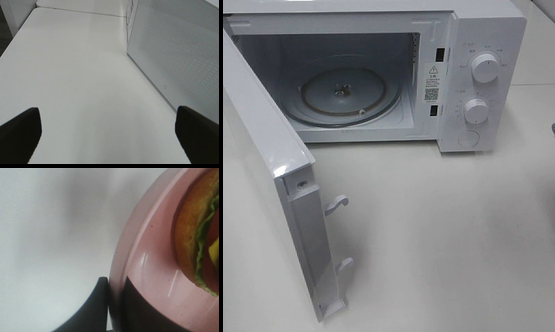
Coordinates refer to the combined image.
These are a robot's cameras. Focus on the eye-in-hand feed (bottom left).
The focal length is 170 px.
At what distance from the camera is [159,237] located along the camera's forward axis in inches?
5.31

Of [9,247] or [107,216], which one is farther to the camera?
[107,216]

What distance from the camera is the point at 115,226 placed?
231mm

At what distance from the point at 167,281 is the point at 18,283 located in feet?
0.515

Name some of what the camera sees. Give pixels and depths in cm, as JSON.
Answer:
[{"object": "burger", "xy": [191, 226], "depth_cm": 12.6}]

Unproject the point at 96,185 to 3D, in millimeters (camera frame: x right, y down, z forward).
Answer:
(-16, -70, 203)

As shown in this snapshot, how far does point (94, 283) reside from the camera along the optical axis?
0.239m

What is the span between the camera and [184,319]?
0.162 m

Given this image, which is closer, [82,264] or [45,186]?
[45,186]

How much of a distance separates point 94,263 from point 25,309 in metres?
0.097

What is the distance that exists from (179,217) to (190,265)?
0.038 meters

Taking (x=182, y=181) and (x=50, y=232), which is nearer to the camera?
(x=182, y=181)

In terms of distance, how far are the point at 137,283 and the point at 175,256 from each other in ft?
0.139

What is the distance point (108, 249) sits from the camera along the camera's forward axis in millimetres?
235

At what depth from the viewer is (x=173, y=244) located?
14.4 cm

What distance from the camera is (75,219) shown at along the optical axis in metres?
0.202

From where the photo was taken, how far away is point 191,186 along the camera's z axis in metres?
0.130

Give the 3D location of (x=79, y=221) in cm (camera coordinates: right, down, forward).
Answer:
(-3.7, -2.7, 20.5)
